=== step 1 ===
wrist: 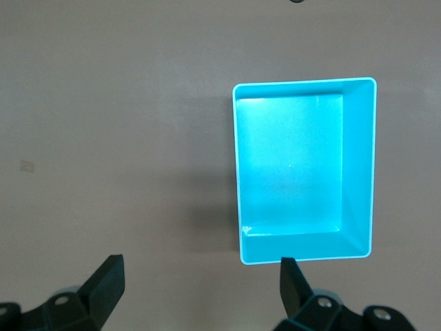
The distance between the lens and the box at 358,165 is five hundred four millimetres.
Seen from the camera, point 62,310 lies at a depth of one hundred millimetres.
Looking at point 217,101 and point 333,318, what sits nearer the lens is point 333,318.
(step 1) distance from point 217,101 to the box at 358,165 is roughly three hundred millimetres
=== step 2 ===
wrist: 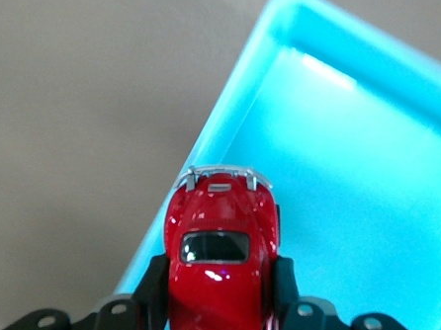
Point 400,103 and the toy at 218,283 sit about one hundred ninety-nine millimetres from each other.
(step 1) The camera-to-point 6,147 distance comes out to five hundred forty-eight millimetres.
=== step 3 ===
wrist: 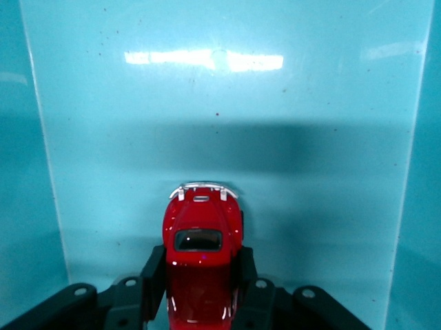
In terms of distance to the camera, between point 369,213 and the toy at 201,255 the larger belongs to point 369,213.
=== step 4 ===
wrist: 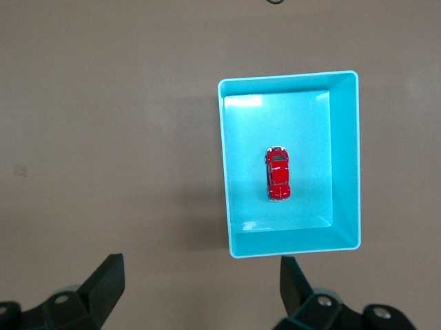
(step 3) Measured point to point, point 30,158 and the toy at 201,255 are one hundred seventeen millimetres apart.
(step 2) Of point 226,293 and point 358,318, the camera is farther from point 226,293.
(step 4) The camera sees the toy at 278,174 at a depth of five hundred thirty-two millimetres.
